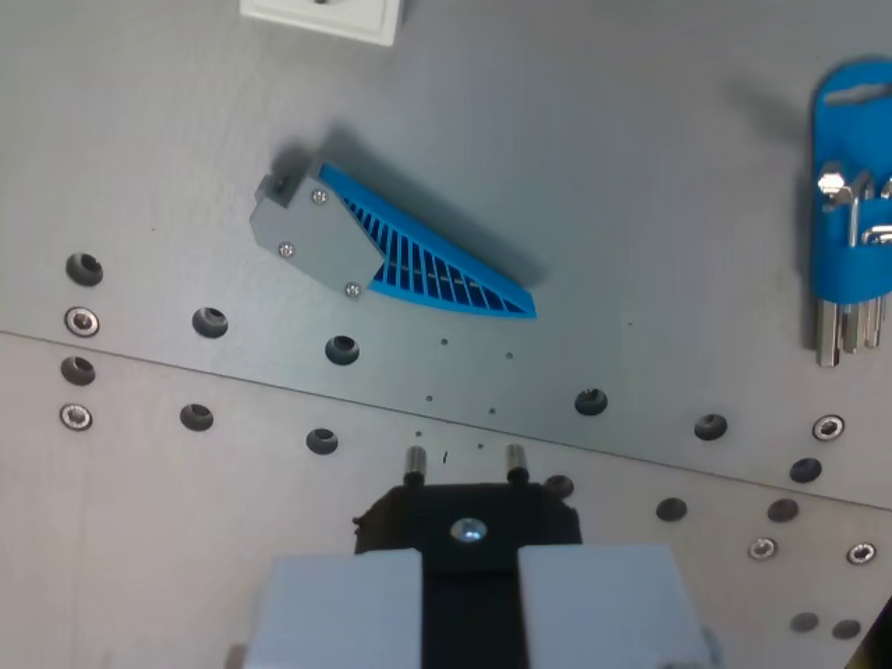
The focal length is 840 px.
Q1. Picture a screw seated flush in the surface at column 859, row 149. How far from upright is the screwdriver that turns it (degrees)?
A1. 29

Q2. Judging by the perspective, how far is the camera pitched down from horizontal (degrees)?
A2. 64

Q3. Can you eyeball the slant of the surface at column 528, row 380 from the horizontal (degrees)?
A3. 0

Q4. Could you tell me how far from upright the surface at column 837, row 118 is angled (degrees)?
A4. 59

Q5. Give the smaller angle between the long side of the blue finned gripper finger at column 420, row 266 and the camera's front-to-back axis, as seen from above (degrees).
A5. 56

